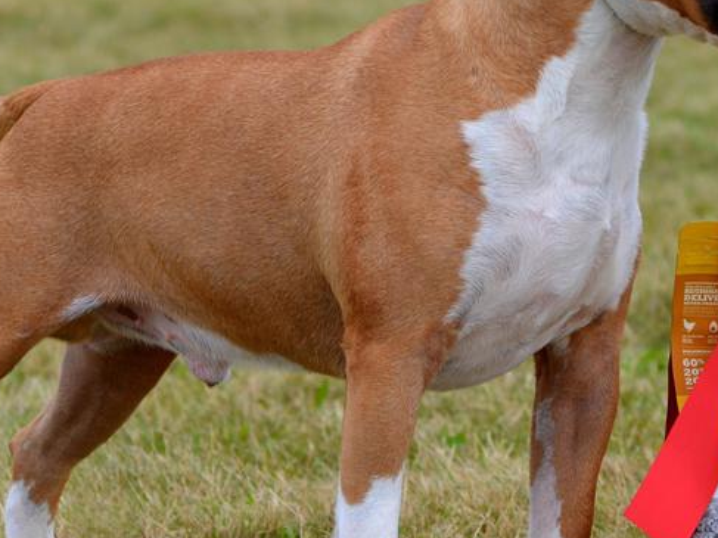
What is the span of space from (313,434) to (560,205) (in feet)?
7.24

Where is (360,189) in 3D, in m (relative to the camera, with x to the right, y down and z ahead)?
(0.00, -0.17, 3.90)

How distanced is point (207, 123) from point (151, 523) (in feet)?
4.48

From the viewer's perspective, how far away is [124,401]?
16.0 feet

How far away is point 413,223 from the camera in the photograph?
3820mm

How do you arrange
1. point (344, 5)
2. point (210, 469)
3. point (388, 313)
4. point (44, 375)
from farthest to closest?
point (344, 5), point (44, 375), point (210, 469), point (388, 313)

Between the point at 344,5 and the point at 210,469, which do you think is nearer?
the point at 210,469

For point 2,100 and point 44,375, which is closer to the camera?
point 2,100

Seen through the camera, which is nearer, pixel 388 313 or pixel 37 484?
pixel 388 313

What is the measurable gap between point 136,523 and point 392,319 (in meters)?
1.59

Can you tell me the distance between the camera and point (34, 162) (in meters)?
4.35

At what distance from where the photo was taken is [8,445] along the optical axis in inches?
230

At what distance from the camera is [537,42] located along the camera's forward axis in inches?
151

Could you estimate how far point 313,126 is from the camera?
407cm

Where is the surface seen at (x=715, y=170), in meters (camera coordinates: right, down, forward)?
(1.81, -0.50, 9.36)

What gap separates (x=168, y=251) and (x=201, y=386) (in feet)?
7.28

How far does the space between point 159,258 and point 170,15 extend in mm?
11465

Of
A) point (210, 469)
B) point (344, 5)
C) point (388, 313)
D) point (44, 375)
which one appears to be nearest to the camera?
point (388, 313)

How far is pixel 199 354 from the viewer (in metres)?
4.42

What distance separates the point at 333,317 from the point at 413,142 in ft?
1.59

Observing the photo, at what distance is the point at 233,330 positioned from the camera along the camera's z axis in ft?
14.1

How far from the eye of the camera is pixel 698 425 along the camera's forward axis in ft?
13.5

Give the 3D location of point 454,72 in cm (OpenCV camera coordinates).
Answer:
(20, -41, 389)
